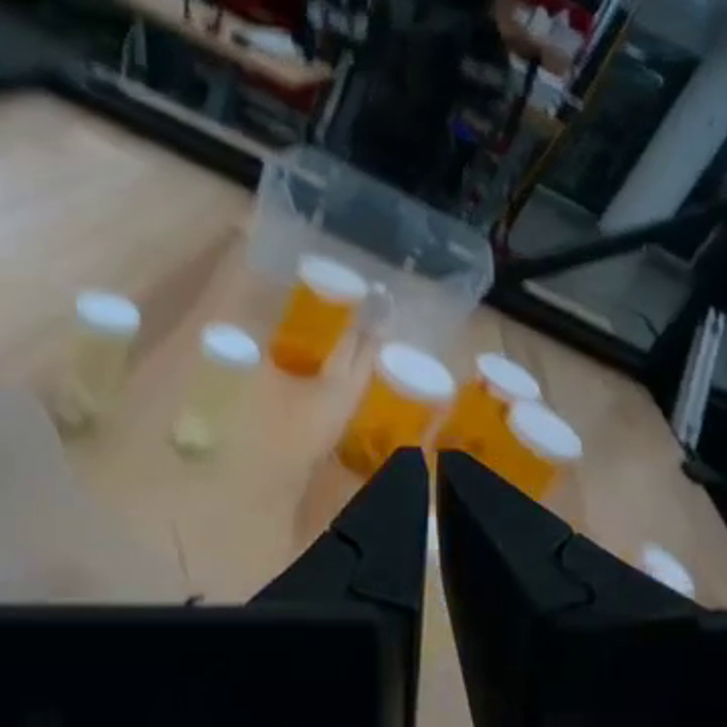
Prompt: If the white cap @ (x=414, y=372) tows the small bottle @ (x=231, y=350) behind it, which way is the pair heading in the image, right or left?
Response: right

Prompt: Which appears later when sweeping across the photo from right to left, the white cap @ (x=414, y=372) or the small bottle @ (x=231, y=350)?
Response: the small bottle

